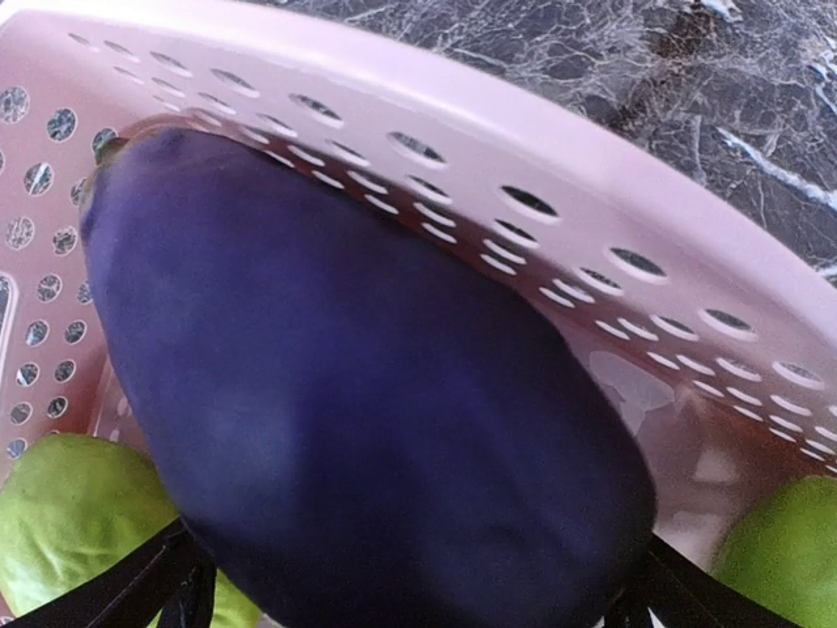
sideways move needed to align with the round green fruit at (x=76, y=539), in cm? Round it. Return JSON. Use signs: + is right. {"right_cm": -9}
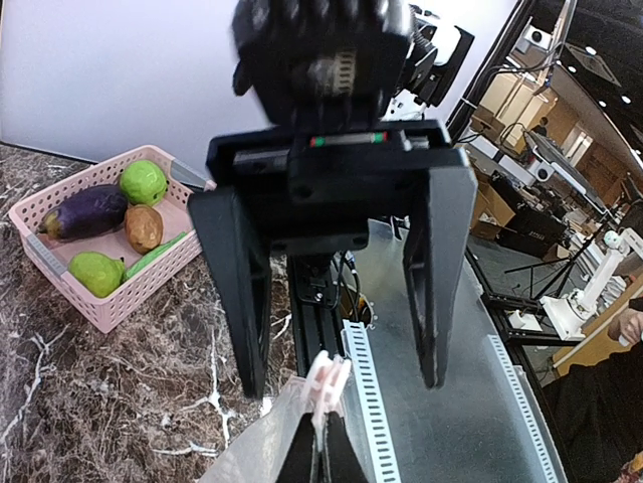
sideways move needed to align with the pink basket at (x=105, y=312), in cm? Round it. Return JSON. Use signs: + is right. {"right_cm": -24}
